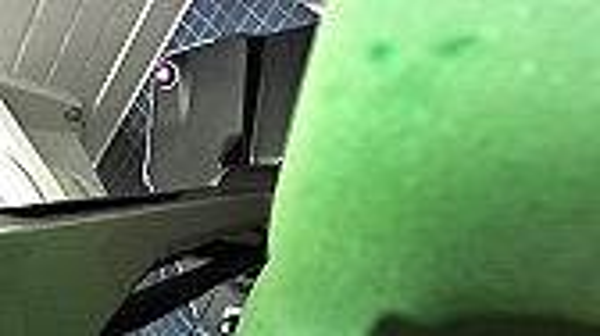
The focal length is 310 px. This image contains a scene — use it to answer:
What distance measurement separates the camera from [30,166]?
24.95 inches

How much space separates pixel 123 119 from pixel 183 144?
0.651 meters

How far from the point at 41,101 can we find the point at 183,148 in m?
0.579

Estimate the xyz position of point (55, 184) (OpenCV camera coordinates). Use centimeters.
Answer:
(-48.7, 2.7, 64.0)

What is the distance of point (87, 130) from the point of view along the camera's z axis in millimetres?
1031

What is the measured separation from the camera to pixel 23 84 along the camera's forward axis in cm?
80.3

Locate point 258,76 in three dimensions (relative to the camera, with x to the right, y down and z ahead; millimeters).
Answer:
(-58, -168, 558)

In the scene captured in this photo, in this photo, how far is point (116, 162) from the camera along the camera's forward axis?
3.615 feet

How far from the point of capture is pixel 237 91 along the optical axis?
0.534 m

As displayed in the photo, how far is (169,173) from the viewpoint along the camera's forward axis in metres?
0.589

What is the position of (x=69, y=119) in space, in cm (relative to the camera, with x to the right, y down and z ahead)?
(-67.5, -15.5, 94.4)

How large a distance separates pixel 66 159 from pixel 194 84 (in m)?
0.599

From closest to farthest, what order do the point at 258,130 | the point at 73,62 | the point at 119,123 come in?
the point at 258,130
the point at 73,62
the point at 119,123

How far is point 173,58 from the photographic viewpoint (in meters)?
0.606

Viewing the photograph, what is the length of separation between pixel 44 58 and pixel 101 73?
5.76 inches

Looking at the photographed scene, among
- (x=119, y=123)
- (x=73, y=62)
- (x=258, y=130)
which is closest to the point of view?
(x=258, y=130)

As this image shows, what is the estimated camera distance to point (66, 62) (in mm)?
844

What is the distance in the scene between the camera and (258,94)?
55.4cm

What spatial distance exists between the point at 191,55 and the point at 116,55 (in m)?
0.484

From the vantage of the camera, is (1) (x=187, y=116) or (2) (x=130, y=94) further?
(2) (x=130, y=94)

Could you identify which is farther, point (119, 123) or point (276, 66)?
point (119, 123)

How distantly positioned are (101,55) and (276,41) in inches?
24.64

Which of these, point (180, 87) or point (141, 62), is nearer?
point (180, 87)
